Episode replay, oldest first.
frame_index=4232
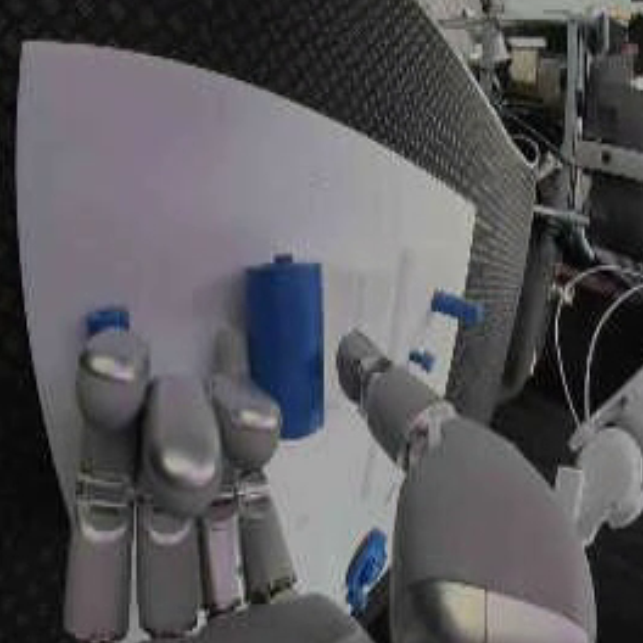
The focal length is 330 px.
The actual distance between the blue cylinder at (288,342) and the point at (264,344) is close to 0.4 inches.
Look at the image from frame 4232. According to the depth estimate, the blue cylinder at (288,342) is 5.1 inches from the camera.
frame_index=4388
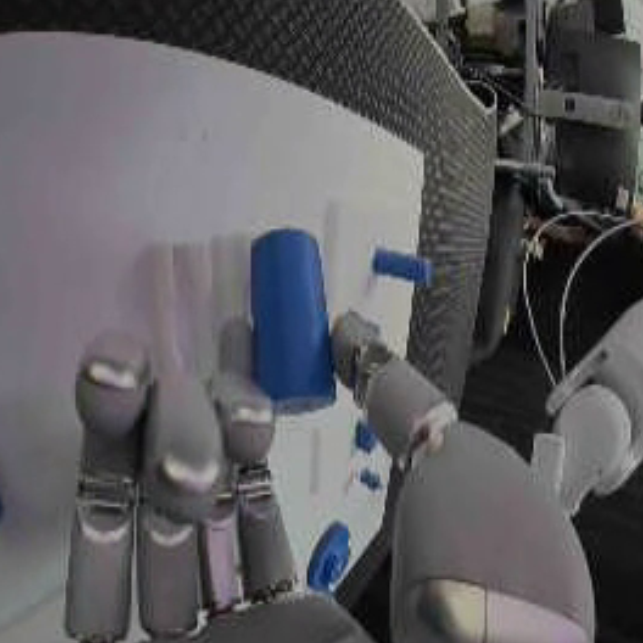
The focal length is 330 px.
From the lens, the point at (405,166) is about 11.0 inches away.
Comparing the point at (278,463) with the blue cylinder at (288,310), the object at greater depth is the point at (278,463).
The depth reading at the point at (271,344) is 5.3 inches.
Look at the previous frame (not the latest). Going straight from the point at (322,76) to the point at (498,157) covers 13.1 inches.
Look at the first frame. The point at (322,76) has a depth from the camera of 6.5 inches.
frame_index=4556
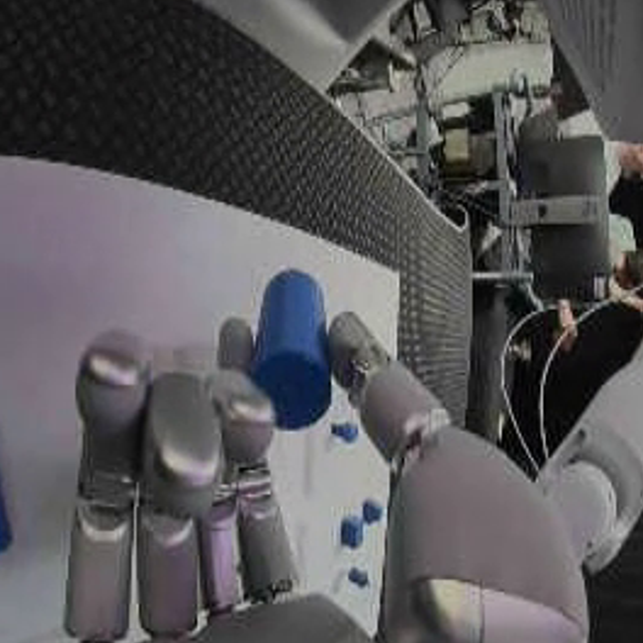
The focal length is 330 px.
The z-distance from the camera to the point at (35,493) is 3.7 inches.
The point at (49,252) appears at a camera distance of 4.3 inches.
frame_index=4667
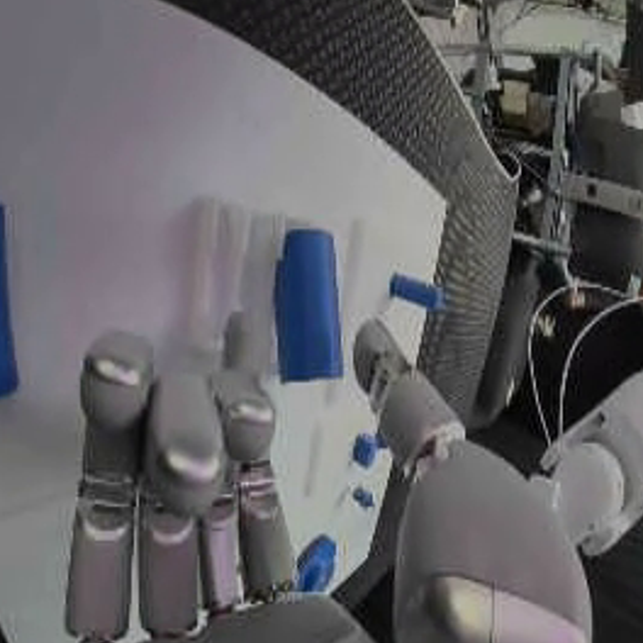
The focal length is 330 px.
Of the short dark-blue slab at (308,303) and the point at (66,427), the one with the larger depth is the short dark-blue slab at (308,303).
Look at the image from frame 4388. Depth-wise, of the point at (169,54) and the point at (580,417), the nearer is the point at (169,54).
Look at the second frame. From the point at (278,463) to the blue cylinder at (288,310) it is 4.1 inches.
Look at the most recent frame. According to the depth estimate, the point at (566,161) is 40.6 inches from the camera.
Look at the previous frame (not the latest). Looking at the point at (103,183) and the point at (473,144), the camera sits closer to the point at (103,183).
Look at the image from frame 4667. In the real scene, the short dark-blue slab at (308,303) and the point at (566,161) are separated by 54.3 inches, point to point.
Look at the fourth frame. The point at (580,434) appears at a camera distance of 12.6 inches.
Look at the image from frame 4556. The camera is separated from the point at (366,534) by 12.2 inches.
